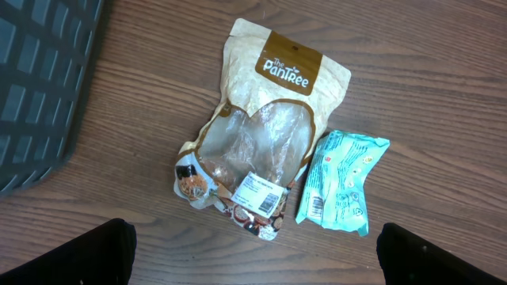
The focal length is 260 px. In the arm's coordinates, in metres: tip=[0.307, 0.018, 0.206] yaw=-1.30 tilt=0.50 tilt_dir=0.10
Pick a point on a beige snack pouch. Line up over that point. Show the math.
Beige snack pouch: at (240, 166)
Going straight down, the gripper lands at: (237, 180)
Error right in the picture ≈ 0.002 m
Error up in the picture ≈ 0.015 m
Picture right, in the arm's axes = (cos(yaw), sin(yaw)) = (cos(-1.30), sin(-1.30)) = (0.267, -0.964)
Picture up, in the arm's axes = (-sin(yaw), cos(yaw)) = (0.964, 0.267)
Move = error right · picture right + error up · picture up = 0.002 · (0.267, -0.964) + 0.015 · (0.964, 0.267) = (0.015, 0.002) m
New position = tip + move = (0.307, 0.018) + (0.015, 0.002) = (0.322, 0.020) m
Distance to move = √(0.015² + 0.002²) = 0.015 m
Lined up to begin with (within 0.02 m)? 0.015 < 0.02, so yes
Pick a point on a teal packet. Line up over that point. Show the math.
Teal packet: at (349, 153)
Going straight down, the gripper lands at: (237, 180)
Error right in the picture ≈ 0.124 m
Error up in the picture ≈ 0.031 m
Picture right, in the arm's axes = (cos(yaw), sin(yaw)) = (cos(-1.30), sin(-1.30)) = (0.267, -0.964)
Picture up, in the arm's axes = (-sin(yaw), cos(yaw)) = (0.964, 0.267)
Move = error right · picture right + error up · picture up = 0.124 · (0.267, -0.964) + 0.031 · (0.964, 0.267) = (0.063, -0.111) m
New position = tip + move = (0.307, 0.018) + (0.063, -0.111) = (0.370, -0.093) m
Distance to move = √(0.063² + (-0.111)²) = 0.128 m
Lined up to begin with (within 0.02 m)? 0.128 ≥ 0.02, so no
